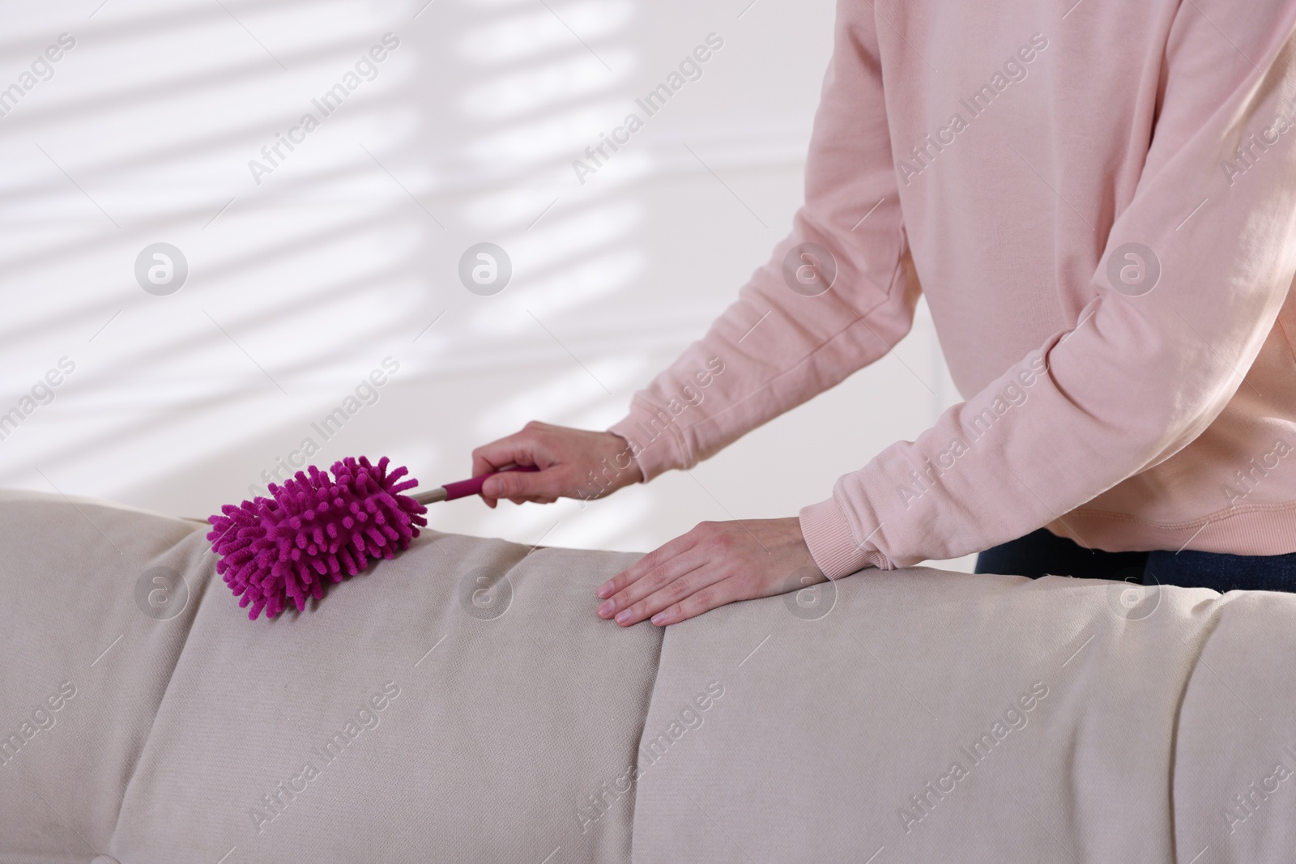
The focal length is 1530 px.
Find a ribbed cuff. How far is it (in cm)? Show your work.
Pixel: (836, 542)
Endpoints: (801, 508), (891, 569)
Span in pixels = √((891 - 801)² + (569 - 508)²) = 109 px
Actual span ≈ 8.3 cm
Distance = focal length × actual span / span in pixels = 1530 × 8.3 / 109 = 116.5 cm
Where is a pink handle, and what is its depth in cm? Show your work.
Pixel: (479, 481)
Endpoints: (446, 494), (535, 466)
Span in pixels = √((535 - 446)² + (494 - 466)²) = 93 px
Actual span ≈ 8.0 cm
Distance = focal length × actual span / span in pixels = 1530 × 8.0 / 93 = 131.6 cm
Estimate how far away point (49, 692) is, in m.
1.17
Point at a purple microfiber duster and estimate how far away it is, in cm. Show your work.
Pixel: (321, 529)
Endpoints: (218, 570), (535, 466)
Span in pixels = √((535 - 218)² + (570 - 466)²) = 334 px
Actual span ≈ 25.7 cm
Distance = focal length × actual span / span in pixels = 1530 × 25.7 / 334 = 117.7 cm
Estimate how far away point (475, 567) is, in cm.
122.0
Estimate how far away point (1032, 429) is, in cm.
111.4
